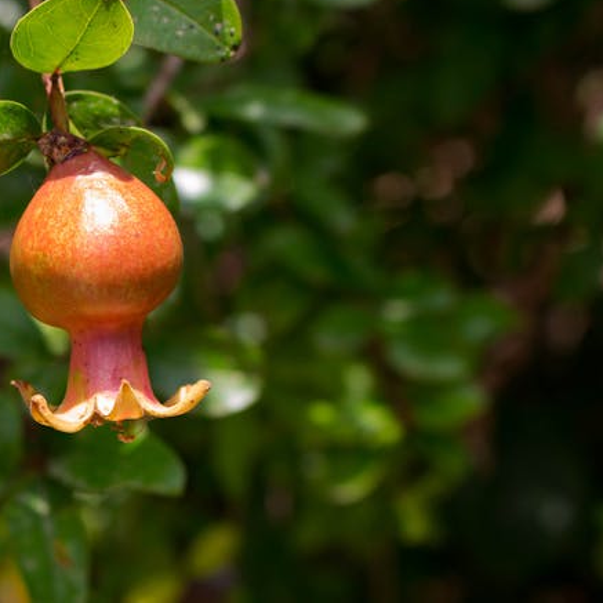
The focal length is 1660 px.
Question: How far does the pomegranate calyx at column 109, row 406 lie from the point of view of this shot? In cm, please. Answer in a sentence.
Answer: In this image, the depth of the pomegranate calyx at column 109, row 406 is roughly 28.1 cm.

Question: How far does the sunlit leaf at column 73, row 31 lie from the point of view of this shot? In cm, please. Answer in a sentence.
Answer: In this image, the depth of the sunlit leaf at column 73, row 31 is roughly 28.6 cm.

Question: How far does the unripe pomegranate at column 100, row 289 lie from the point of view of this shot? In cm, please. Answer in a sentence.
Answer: In this image, the depth of the unripe pomegranate at column 100, row 289 is roughly 27.5 cm.

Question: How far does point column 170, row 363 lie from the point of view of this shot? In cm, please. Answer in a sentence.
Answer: In this image, the depth of point column 170, row 363 is roughly 39.2 cm.

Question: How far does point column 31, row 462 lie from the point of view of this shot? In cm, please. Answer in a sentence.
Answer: In this image, the depth of point column 31, row 462 is roughly 37.4 cm.

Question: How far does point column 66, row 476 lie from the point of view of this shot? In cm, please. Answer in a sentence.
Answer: In this image, the depth of point column 66, row 476 is roughly 35.9 cm.

